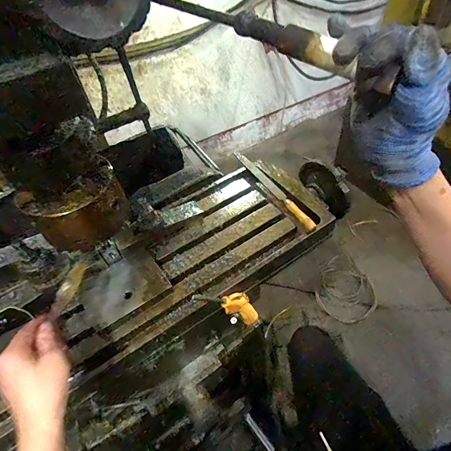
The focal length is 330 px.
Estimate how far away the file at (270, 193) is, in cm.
69.0
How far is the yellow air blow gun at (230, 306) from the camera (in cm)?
57.6
